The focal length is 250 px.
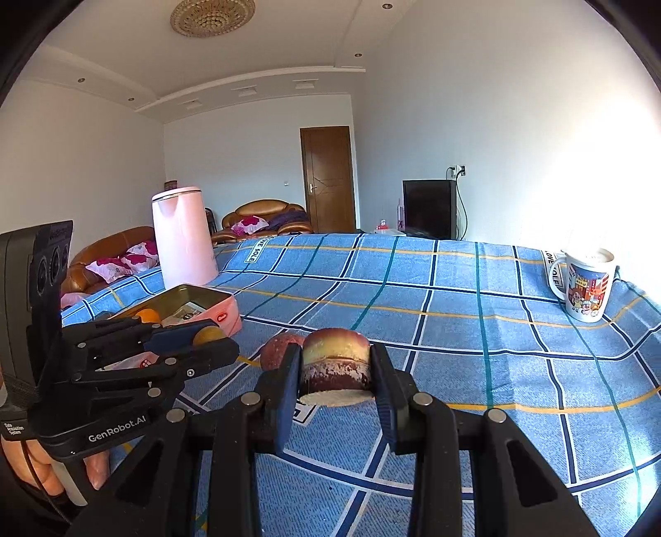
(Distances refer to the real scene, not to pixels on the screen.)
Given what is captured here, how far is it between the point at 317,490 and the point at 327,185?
4607 mm

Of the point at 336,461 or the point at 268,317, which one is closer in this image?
the point at 336,461

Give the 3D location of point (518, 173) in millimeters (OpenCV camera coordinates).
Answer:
(972, -587, 979)

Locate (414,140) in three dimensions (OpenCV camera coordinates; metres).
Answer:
(0.762, -1.365, 2.042)

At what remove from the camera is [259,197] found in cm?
409.8

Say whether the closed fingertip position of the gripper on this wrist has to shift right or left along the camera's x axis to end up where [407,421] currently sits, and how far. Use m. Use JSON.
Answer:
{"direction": "right", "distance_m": 0.023}

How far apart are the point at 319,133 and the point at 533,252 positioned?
4.49 metres

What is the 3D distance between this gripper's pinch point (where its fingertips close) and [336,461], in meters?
0.08

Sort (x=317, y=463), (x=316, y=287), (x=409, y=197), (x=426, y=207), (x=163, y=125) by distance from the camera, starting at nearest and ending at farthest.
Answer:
(x=317, y=463) → (x=316, y=287) → (x=426, y=207) → (x=409, y=197) → (x=163, y=125)

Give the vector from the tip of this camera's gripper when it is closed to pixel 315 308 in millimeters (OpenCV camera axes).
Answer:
(-27, -3, 227)

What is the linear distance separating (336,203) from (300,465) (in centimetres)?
460.0

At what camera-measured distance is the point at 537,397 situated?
149 mm

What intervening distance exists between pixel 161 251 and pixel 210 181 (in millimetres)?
4208

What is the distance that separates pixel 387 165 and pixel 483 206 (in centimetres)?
180.8

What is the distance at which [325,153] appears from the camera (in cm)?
409.4

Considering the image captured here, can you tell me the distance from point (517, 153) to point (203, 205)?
1429mm

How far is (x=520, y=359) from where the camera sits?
197 millimetres

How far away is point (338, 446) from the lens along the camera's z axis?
153mm

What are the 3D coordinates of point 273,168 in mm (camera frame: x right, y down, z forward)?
(-1044, -2006, 3986)

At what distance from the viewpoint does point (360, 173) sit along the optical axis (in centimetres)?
406.4

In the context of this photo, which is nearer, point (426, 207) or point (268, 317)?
point (268, 317)

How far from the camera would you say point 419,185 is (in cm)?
180.5

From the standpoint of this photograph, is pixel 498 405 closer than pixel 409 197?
Yes

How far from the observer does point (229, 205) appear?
159.25 inches

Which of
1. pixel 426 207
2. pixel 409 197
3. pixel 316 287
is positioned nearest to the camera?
pixel 316 287

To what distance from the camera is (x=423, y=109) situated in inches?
67.67

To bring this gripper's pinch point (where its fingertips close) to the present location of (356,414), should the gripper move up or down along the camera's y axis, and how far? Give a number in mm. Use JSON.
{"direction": "down", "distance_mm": 65}
